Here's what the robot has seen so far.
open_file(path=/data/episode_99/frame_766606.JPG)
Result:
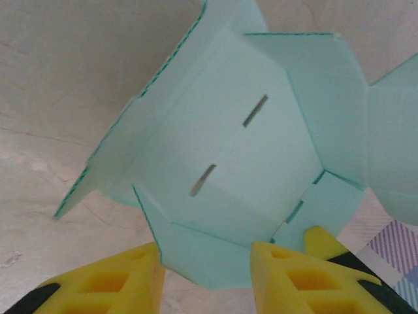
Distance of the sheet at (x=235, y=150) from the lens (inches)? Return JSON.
{"value_in": 6.5}
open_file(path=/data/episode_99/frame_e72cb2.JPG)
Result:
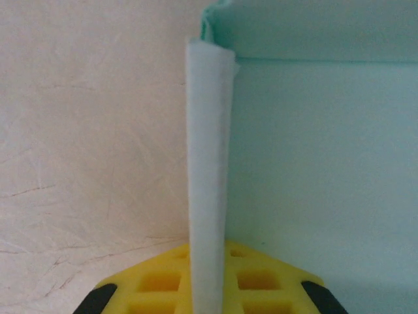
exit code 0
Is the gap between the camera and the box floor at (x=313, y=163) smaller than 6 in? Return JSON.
{"value": true}
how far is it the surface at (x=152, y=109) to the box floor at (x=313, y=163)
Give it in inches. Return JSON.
{"value_in": 2.1}
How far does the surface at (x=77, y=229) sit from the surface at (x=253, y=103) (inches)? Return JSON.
{"value_in": 3.0}
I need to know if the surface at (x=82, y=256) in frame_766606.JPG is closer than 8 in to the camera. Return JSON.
{"value": true}
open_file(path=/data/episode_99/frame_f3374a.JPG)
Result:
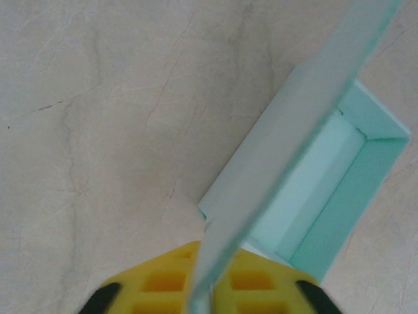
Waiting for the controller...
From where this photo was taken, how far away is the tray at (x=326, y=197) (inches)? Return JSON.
{"value_in": 9.2}
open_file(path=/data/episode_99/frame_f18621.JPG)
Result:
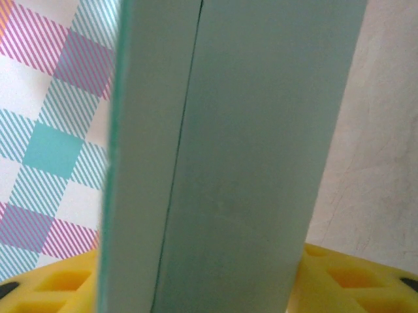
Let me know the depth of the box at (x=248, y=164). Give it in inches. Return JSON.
{"value_in": 2.6}
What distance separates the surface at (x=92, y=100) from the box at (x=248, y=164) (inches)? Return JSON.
{"value_in": 18.9}
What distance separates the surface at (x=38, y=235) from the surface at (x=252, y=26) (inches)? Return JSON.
{"value_in": 24.3}
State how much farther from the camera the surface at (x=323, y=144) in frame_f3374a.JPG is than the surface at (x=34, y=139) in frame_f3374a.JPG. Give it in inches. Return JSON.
{"value_in": 1.7}
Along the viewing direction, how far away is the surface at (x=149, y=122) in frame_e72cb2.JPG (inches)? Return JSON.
{"value_in": 3.1}
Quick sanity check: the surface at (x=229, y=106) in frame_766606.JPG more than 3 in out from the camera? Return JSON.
{"value": true}
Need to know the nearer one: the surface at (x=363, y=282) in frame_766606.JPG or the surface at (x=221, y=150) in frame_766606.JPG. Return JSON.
{"value": "surface at (x=363, y=282) in frame_766606.JPG"}
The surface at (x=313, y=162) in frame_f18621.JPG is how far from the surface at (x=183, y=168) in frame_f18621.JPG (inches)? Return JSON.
{"value_in": 1.4}
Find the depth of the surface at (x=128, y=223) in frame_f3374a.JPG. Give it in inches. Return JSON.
{"value_in": 8.1}
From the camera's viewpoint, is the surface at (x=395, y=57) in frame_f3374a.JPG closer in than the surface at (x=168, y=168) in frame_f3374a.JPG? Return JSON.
{"value": false}
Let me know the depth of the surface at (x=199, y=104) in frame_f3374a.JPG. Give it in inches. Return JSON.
{"value_in": 8.3}
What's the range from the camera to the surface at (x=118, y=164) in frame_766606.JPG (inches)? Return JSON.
{"value_in": 5.4}
